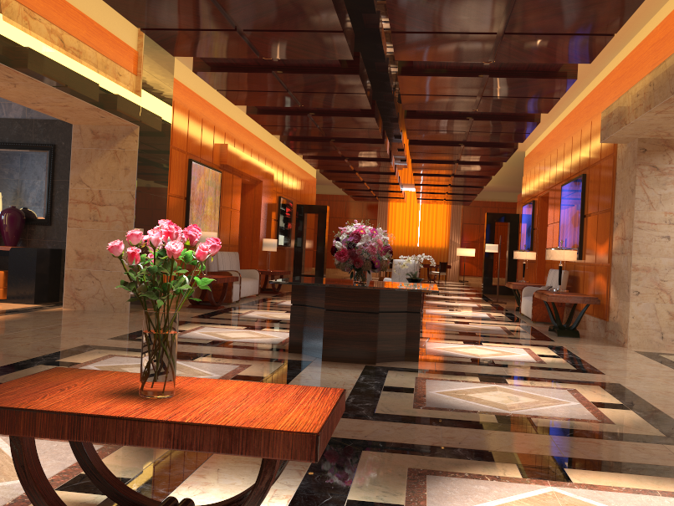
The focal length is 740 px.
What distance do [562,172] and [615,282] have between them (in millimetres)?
4831

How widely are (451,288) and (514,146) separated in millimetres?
11032

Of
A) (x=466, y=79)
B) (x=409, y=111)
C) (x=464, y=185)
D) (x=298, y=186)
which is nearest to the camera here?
(x=466, y=79)

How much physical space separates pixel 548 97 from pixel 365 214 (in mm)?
24799

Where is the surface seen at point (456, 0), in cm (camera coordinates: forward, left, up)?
(641, -104, 219)

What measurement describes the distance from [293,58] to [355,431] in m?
5.81

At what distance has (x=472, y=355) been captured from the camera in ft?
26.7

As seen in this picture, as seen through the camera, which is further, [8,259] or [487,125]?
[487,125]

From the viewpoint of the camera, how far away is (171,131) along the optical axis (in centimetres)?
1231

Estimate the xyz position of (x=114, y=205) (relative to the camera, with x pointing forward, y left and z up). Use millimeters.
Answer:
(10841, 3265, 701)

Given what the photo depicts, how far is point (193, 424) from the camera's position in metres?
2.14

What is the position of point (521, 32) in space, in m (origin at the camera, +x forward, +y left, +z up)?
(7.22, -1.79, 2.15)

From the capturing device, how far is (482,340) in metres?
9.64

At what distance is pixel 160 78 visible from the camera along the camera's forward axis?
11.5 meters

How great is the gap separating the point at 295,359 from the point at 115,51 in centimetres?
543

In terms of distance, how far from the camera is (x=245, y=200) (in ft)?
61.2

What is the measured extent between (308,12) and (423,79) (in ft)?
9.18

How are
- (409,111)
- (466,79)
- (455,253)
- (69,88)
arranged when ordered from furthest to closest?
(455,253) → (409,111) → (466,79) → (69,88)

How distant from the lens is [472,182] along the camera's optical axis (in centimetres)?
2173

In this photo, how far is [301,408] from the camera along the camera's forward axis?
7.95ft

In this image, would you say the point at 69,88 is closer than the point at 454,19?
No

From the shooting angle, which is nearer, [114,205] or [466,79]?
[466,79]

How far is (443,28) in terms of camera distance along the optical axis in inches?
285
